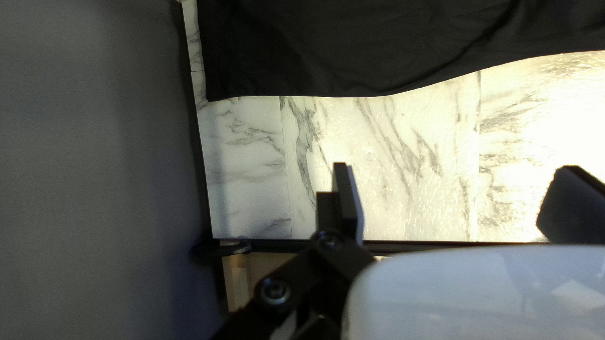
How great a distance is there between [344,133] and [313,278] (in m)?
0.47

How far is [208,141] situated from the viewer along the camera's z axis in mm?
612

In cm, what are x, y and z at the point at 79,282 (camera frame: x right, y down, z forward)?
(-27.4, 12.8, 41.5)

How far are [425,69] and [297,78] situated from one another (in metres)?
0.20

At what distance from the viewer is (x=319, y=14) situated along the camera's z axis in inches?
20.69

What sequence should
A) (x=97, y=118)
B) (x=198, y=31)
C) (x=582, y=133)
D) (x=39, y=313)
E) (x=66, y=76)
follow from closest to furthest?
1. (x=39, y=313)
2. (x=66, y=76)
3. (x=97, y=118)
4. (x=582, y=133)
5. (x=198, y=31)

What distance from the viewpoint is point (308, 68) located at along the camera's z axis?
1.785 ft

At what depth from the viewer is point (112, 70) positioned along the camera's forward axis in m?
0.46

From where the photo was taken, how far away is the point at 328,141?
22.20 inches

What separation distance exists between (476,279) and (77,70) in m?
0.49

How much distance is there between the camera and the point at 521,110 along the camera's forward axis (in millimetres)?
490

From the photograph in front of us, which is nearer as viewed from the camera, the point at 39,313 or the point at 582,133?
the point at 39,313

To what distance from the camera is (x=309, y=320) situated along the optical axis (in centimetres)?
10.4

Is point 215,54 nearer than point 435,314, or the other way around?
point 435,314

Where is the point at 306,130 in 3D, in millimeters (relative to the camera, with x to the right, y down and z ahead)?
(3, -79, 569)

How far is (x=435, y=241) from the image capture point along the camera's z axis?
1.834ft

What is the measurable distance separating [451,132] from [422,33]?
0.502ft

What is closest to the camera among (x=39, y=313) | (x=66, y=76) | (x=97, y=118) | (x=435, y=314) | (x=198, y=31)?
(x=435, y=314)

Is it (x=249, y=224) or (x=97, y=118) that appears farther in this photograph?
(x=249, y=224)

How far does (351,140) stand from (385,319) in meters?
0.50

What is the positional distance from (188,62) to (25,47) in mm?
259

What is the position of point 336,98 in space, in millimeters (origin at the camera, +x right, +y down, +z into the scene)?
(51, -128, 546)

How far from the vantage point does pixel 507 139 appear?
502 millimetres
